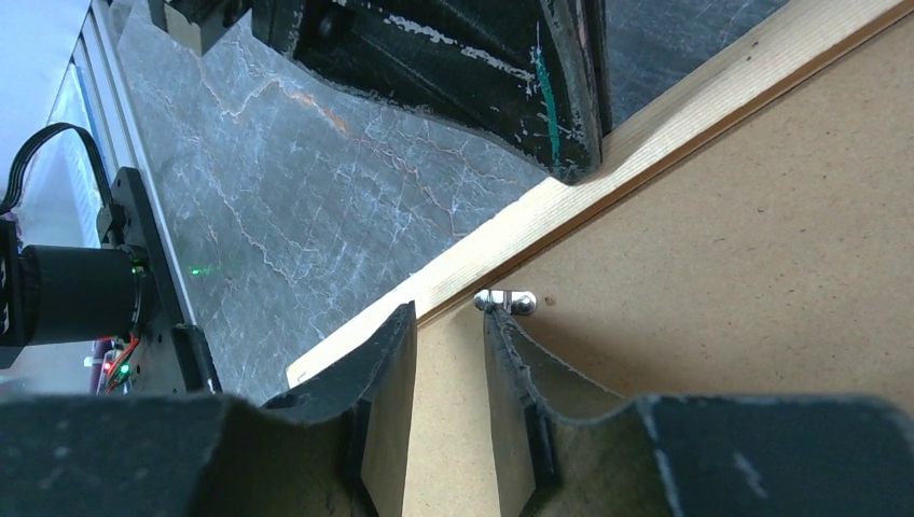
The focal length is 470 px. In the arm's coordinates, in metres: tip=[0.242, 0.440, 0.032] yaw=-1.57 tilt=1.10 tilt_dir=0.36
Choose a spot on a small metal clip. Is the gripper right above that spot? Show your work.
Small metal clip: pixel (515, 301)
Spot straight below the gripper: (471, 312)
Gap right in the image ≈ 0.019 m
Gap up in the image ≈ 0.003 m
Image right, in the arm's axes = (cos(yaw), sin(yaw)) = (cos(-1.57), sin(-1.57)) = (0.001, -1.000)
Image up, in the arm's axes = (-sin(yaw), cos(yaw)) = (1.000, 0.001)
Move = gap right * image right + gap up * image up = 0.019 * (0.001, -1.000) + 0.003 * (1.000, 0.001) = (0.003, -0.019) m
Target = tip + move = (0.242, 0.440) + (0.003, -0.019) = (0.245, 0.421) m
Length of the move = sqrt(0.003^2 + (-0.019)^2) = 0.019 m
Lined up (within 0.02 m)? 0.019 < 0.02, so yes
